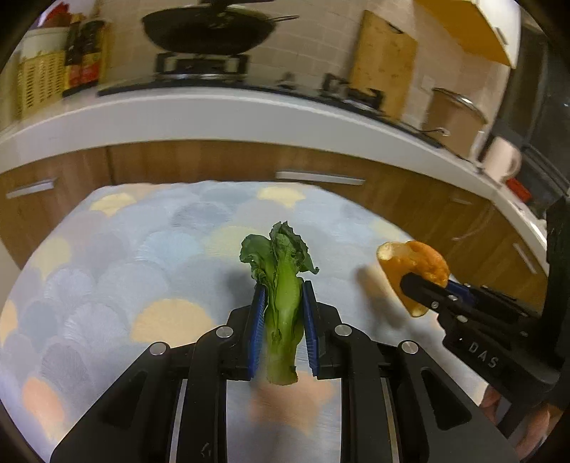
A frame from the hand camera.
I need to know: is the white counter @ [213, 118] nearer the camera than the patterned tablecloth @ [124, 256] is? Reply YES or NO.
NO.
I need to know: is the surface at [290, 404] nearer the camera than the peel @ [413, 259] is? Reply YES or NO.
YES.
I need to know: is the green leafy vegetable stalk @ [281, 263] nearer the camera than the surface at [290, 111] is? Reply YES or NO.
YES.
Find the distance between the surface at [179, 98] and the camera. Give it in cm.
17.6 cm.
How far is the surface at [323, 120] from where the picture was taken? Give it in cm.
24.2 cm.
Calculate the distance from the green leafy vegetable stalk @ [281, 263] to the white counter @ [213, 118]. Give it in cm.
18.3 cm.
